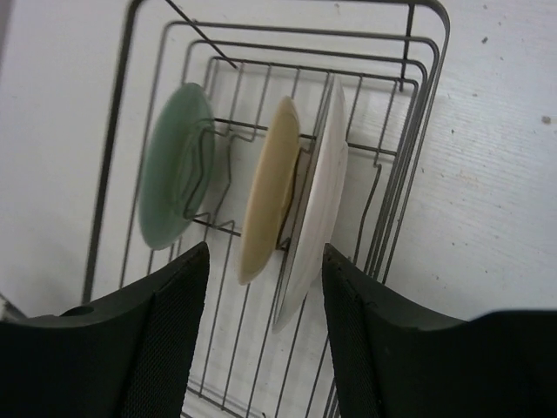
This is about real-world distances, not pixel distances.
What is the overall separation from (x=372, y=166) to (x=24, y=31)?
54.8cm

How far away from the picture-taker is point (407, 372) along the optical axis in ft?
0.182

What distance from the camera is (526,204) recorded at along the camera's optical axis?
26.8 cm

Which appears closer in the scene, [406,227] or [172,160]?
[172,160]

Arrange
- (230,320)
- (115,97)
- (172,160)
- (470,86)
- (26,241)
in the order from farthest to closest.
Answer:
(26,241)
(115,97)
(230,320)
(470,86)
(172,160)

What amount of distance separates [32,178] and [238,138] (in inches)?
14.13

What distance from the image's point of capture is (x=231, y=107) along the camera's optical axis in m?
0.368

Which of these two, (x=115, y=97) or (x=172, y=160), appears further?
(x=115, y=97)

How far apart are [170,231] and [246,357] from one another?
0.176m

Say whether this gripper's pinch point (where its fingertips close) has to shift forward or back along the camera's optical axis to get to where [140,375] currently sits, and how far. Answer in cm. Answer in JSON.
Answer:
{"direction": "back", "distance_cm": 7.4}

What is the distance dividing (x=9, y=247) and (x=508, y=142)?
685mm

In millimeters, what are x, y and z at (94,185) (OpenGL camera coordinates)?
(-249, 39, -457)

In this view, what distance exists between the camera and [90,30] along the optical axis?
0.448 meters

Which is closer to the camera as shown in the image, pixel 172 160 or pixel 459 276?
pixel 172 160

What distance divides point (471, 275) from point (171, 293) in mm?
273

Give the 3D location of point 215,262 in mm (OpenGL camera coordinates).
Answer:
(-72, -55, -387)

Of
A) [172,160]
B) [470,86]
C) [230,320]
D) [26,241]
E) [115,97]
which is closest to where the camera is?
[172,160]

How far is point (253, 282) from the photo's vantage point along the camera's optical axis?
36.9 centimetres

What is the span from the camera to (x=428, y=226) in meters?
0.298

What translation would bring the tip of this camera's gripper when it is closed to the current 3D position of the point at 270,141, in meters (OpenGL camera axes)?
(0.001, 0.061, -0.060)

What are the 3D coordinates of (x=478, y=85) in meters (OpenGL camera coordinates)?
(0.164, 0.106, -0.278)

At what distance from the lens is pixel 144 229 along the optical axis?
0.873ft

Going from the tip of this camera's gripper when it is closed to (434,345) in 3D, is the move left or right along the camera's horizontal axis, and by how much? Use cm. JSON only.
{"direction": "right", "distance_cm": 2.7}

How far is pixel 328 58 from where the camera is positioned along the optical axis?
325 mm

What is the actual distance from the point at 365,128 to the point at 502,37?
0.126m

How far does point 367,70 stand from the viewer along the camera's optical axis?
0.311 meters

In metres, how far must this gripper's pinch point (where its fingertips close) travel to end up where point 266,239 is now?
0.091
